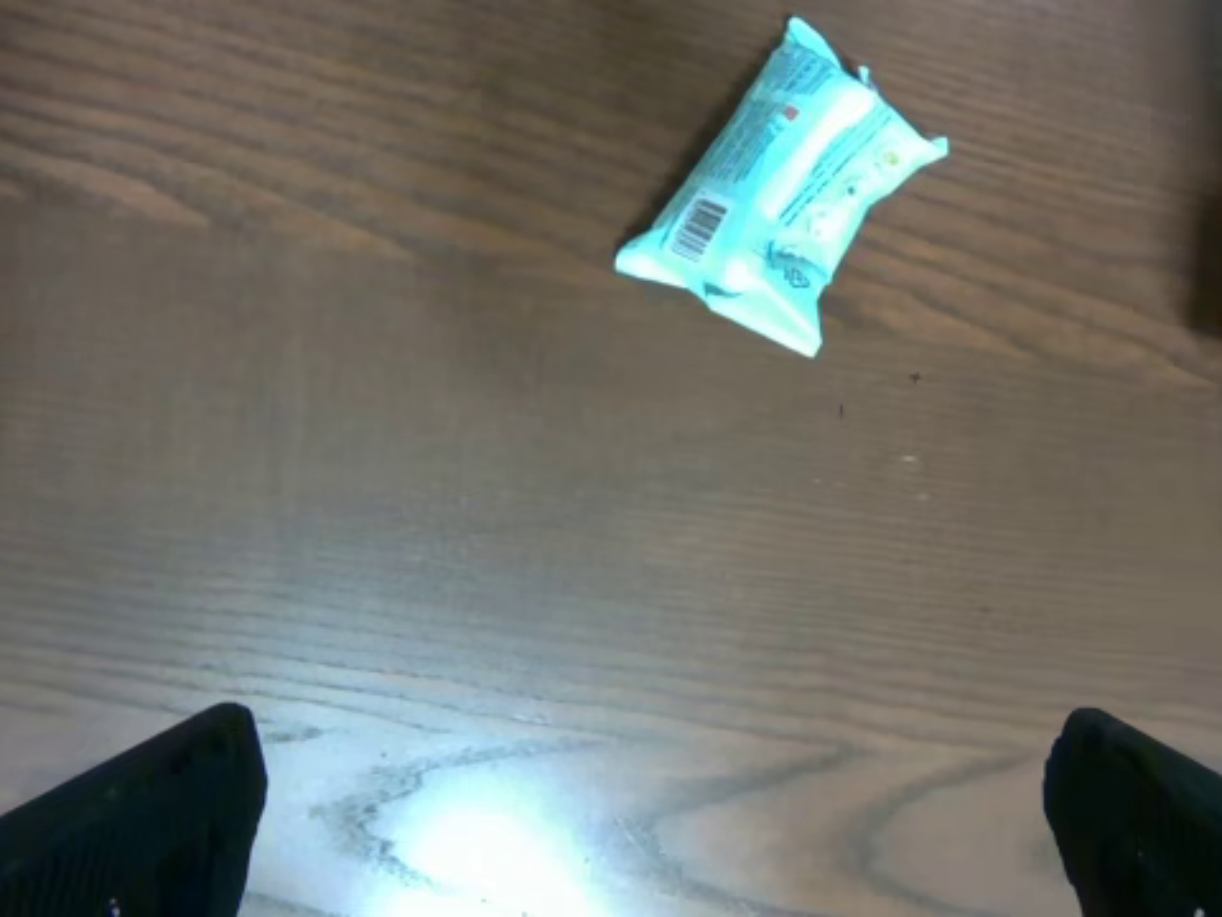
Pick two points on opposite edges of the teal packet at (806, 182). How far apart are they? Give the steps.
True size ~ 10.6 cm
Edges: (713, 308), (875, 89)
Size in pixels = sqrt((875 - 713)**2 + (308 - 89)**2) = 272 px
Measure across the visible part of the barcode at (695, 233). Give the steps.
True size ~ 2.2 cm
Edges: (685, 255), (713, 200)
Size in pixels = sqrt((713 - 685)**2 + (255 - 200)**2) = 62 px
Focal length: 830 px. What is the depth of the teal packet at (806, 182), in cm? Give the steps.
Depth = focal length * true size / size in pixels = 830 * 10.6 / 272 = 32.3 cm
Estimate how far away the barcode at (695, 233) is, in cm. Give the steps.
Depth = focal length * true size / size in pixels = 830 * 2.2 / 62 = 29.5 cm
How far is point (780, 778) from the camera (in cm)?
34.8
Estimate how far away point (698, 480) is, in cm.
34.2
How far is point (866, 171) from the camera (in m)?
0.323
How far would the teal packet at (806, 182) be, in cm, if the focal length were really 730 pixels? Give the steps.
Depth = focal length * true size / size in pixels = 730 * 10.6 / 272 = 28.4 cm
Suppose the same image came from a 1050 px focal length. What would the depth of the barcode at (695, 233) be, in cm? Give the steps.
Depth = focal length * true size / size in pixels = 1050 * 2.2 / 62 = 37.3 cm
